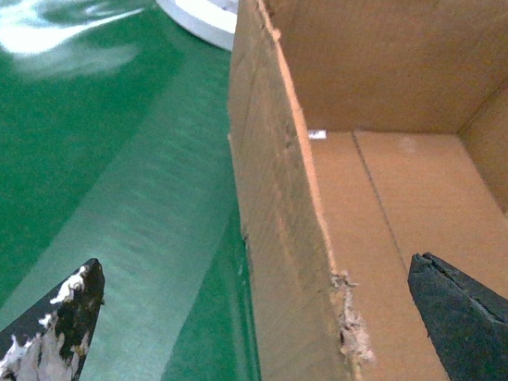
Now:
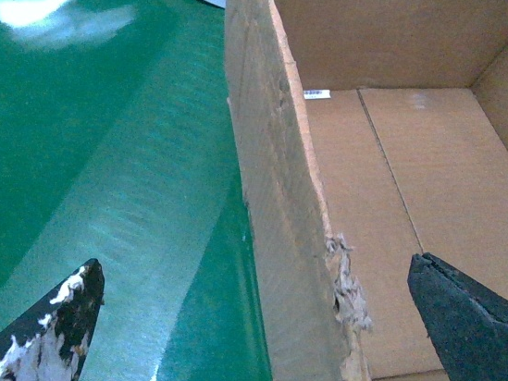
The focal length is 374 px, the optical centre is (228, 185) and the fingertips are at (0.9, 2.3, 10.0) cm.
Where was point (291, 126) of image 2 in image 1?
[297, 167]
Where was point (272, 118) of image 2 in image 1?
[277, 159]
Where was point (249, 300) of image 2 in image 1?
[244, 334]
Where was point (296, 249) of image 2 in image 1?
[299, 284]
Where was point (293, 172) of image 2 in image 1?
[298, 210]
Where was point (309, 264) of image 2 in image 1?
[313, 299]
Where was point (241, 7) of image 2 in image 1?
[249, 55]
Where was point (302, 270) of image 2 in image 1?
[304, 304]
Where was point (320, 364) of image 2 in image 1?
out of view
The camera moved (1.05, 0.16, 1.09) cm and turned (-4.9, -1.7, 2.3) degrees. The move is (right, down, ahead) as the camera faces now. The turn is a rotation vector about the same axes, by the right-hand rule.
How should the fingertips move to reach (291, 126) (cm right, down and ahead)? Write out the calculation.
Same point in image 1: (297, 167)
Lens distortion: small
Corrected for the turn = (297, 167) rotated by (4.9, 1.7, -2.3) degrees = (308, 132)
Parallax in x = 308 − 291 = 17 px
Pixels from centre = 308 − 228 = 80 px
Depth = (focal length × move right − pixels from centre × move ahead) ÷ parallax = (374 × 1.05 − 80 × 1.09) ÷ 17 = (392.7 − 87.2) ÷ 17 = 305.5 ÷ 17 = 18.0 cm
Right of the camera = (x − centre x) × depth ÷ focal length = (291 − 228) × 18.0 ÷ 374 = 3.0 cm
Down from the camera = (y − centre y) × depth ÷ focal length = (126 − 185) × 18.0 ÷ 374 = -2.8 cm
Offset = (right, down, depth) − fingertips = (3.0, -2.8, 18.0) − (0.9, 2.3, 10.0) = (2.1, -5.1, 8.0) cm
Would closing now pinch that exact spot? no
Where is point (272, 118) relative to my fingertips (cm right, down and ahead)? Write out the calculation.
Same point in image 1: (277, 159)
Lens distortion: small
Corrected for the turn = (277, 159) rotated by (4.9, 1.7, -2.3) degrees = (287, 124)
Parallax in x = 287 − 272 = 15 px
Pixels from centre = 287 − 228 = 59 px
Depth = (focal length × move right − pixels from centre × move ahead) ÷ parallax = (374 × 1.05 − 59 × 1.09) ÷ 15 = (392.7 − 64.31) ÷ 15 = 328.39 ÷ 15 = 21.9 cm
Right of the camera = (x − centre x) × depth ÷ focal length = (272 − 228) × 21.9 ÷ 374 = 2.6 cm
Down from the camera = (y − centre y) × depth ÷ focal length = (118 − 185) × 21.9 ÷ 374 = -3.9 cm
Offset = (right, down, depth) − fingertips = (2.6, -3.9, 21.9) − (0.9, 2.3, 10.0) = (1.7, -6.2, 11.9) cm
Would closing now pinch that exact spot? no
